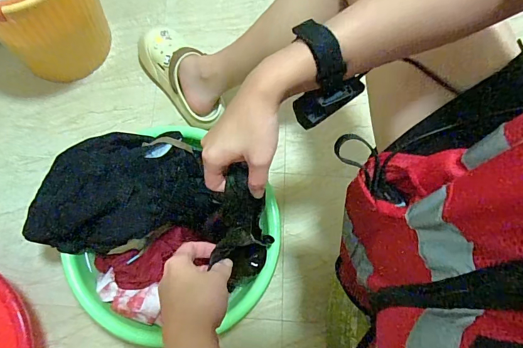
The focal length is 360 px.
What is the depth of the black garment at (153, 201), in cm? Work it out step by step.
Opposite edges: (37, 190), (273, 242)
Actual size ≈ 39.9 cm
Size in pixels = √((273 − 37)² + (242 − 190)²) = 242 px
Distance = focal length × actual size ÷ size in pixels = 360 × 39.9 ÷ 242 = 59.4 cm
